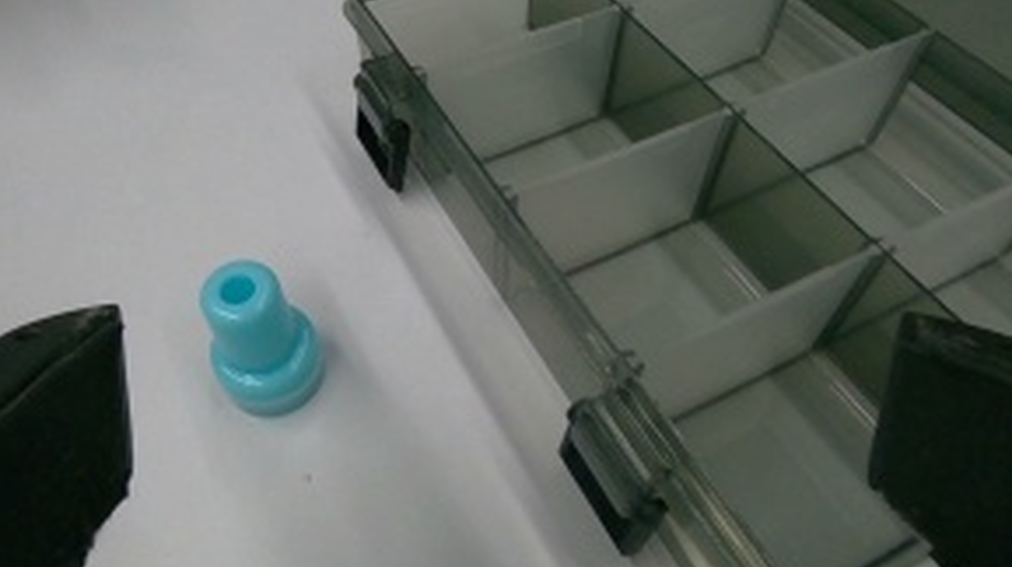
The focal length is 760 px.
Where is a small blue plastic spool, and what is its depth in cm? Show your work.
Location: (267, 341)
Edge pixels: (214, 367), (296, 312)
Apparent size = √((296 − 214)² + (367 − 312)²) = 99 px
True size ≈ 2.4 cm
Distance from the camera = focal length × true size ÷ apparent size = 760 × 2.4 ÷ 99 = 18.4 cm
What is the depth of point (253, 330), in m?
0.165
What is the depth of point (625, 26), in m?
0.213
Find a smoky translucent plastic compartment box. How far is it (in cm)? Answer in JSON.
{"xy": [730, 148], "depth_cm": 19.1}
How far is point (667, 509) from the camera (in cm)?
14.3
